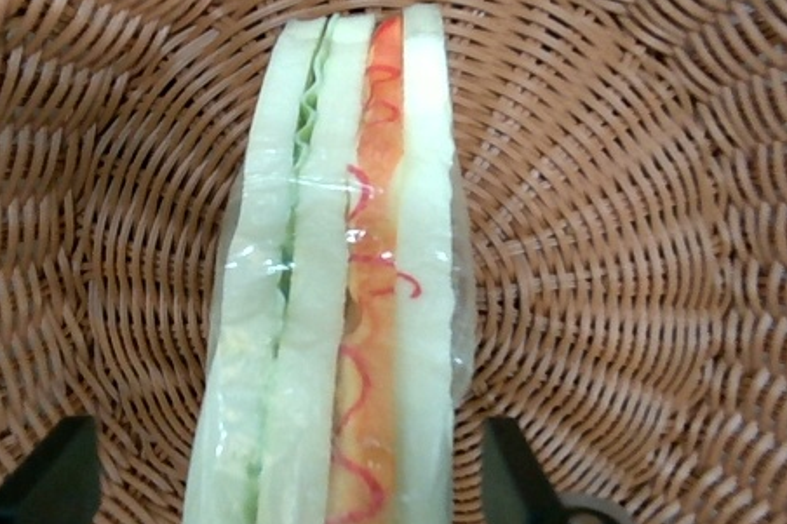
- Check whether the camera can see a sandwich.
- yes
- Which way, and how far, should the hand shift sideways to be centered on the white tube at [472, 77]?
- I can't tell, because I don't see any white tube.
